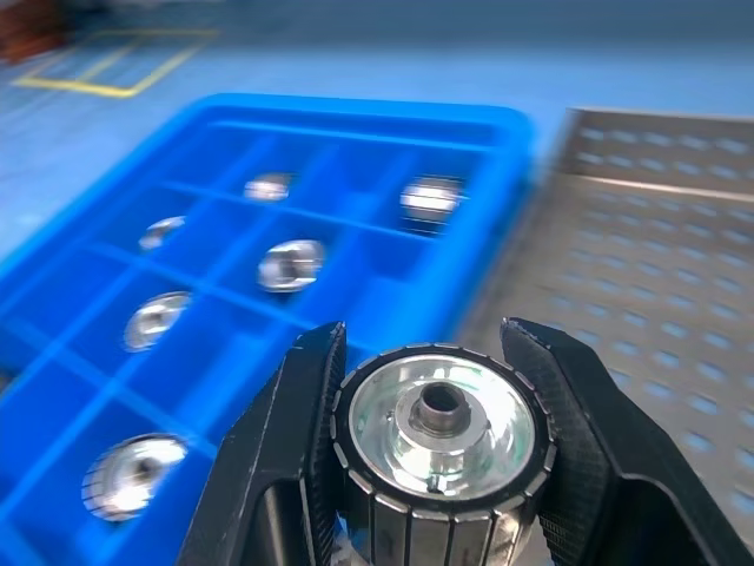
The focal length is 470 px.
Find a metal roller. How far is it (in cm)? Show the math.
Position in the image: (443, 442)
Opposite edges: (337, 455), (554, 455)
Size in pixels = 554 - 337 = 217 px
True size ≈ 3.2 cm
Depth = focal length * true size / size in pixels = 470 * 3.2 / 217 = 6.9 cm
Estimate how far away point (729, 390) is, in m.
0.182
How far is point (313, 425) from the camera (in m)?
0.064
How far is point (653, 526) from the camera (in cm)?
5.6
